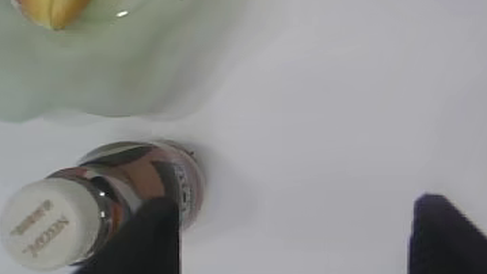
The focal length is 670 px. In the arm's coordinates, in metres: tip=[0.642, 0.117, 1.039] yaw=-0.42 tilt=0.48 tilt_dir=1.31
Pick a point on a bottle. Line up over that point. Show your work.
Bottle: pixel (63, 216)
Going straight down, the gripper lands at: (324, 170)
Error right in the picture ≈ -0.088 m
Error up in the picture ≈ -0.009 m
Picture right, in the arm's axes = (cos(yaw), sin(yaw)) = (cos(-0.42), sin(-0.42)) = (0.913, -0.408)
Picture up, in the arm's axes = (-sin(yaw), cos(yaw)) = (0.408, 0.913)
Move = error right × picture right + error up × picture up = -0.088 × (0.913, -0.408) + (-0.009) × (0.408, 0.913) = (-0.084, 0.028) m
Goal = tip + move = (0.642, 0.117) + (-0.084, 0.028) = (0.558, 0.145) m
Length of the move = √((-0.084)² + 0.028²) = 0.089 m
Lined up before moving (within 0.02 m)? 0.089 ≥ 0.02, so no
